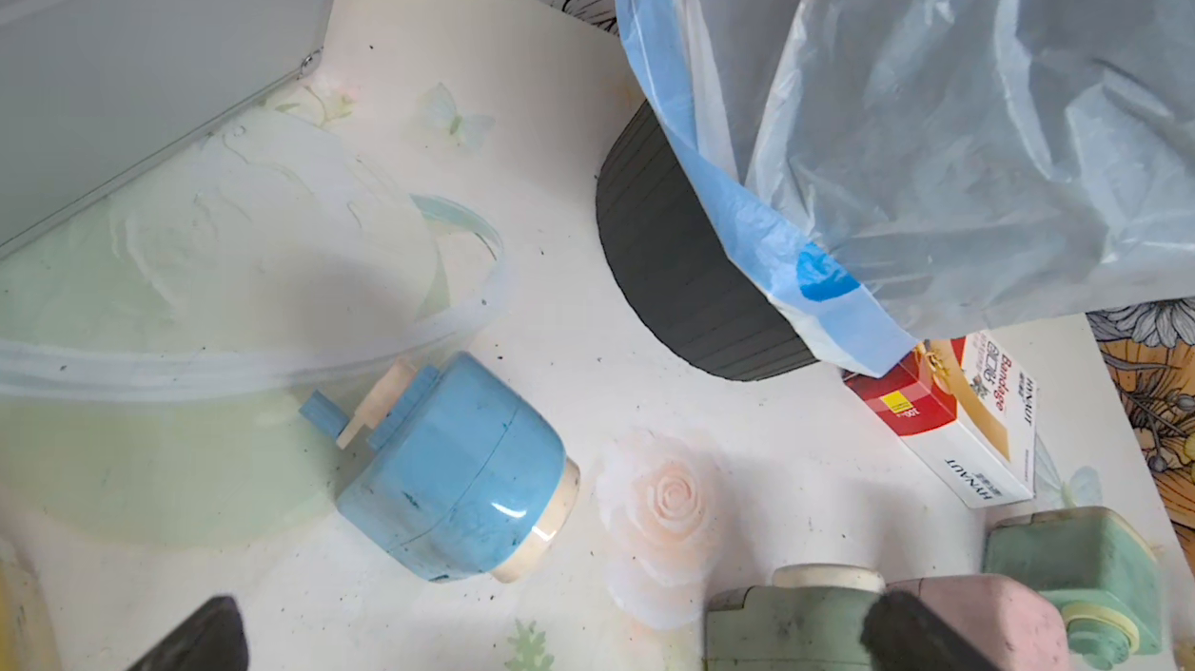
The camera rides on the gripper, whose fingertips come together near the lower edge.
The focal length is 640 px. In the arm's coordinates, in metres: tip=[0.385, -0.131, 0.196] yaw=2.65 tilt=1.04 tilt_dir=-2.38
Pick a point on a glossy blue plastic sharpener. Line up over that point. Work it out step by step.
Glossy blue plastic sharpener: at (463, 495)
Going straight down, the gripper lands at: (334, 640)
Gap right in the picture ≈ 0.022 m
Gap up in the picture ≈ 0.039 m
Picture right, in the arm's axes = (cos(yaw), sin(yaw)) = (cos(2.65), sin(2.65)) = (-0.882, 0.472)
Picture up, in the arm's axes = (-sin(yaw), cos(yaw)) = (-0.472, -0.882)
Move = gap right * picture right + gap up * picture up = 0.022 * (-0.882, 0.472) + 0.039 * (-0.472, -0.882) = (-0.038, -0.024) m
Target = tip + move = (0.385, -0.131) + (-0.038, -0.024) = (0.347, -0.155) m
Distance to move = sqrt((-0.038)^2 + (-0.024)^2) = 0.045 m
Lined up before moving (within 0.02 m)? 0.045 >= 0.02, so no
